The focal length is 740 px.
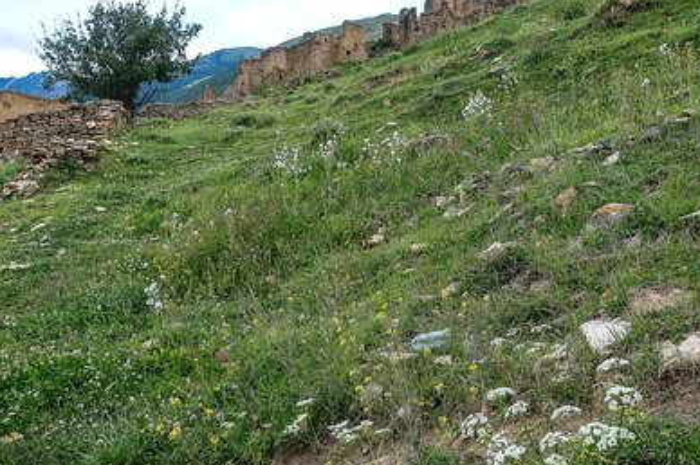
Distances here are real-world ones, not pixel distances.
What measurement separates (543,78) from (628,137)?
445 centimetres

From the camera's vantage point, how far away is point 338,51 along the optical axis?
32502mm

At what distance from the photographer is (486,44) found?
1485 cm

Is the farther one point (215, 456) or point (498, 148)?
point (498, 148)

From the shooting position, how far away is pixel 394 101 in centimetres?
1350

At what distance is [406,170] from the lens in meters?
8.38

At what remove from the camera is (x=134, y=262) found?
8190 mm

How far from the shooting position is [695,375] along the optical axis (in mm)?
3134

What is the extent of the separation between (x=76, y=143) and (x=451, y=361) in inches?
542

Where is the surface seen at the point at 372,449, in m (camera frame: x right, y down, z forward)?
(0.11, 1.04, 3.61)

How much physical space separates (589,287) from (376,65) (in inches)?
794

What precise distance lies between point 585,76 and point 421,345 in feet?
22.2

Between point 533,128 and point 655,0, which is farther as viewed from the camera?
point 655,0

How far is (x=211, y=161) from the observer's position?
1507 centimetres

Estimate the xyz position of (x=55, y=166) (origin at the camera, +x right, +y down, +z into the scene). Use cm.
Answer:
(-611, -137, 1529)

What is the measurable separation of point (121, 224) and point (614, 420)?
8769 millimetres

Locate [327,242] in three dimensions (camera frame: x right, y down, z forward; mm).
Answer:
(-224, 94, 7392)

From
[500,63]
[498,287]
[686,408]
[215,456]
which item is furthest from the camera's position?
[500,63]

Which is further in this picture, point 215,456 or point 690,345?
point 215,456

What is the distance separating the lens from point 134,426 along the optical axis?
14.8ft

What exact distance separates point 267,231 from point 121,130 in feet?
40.3

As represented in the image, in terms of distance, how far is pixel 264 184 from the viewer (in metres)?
9.91

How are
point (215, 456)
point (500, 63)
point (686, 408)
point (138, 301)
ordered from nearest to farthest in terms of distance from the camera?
1. point (686, 408)
2. point (215, 456)
3. point (138, 301)
4. point (500, 63)
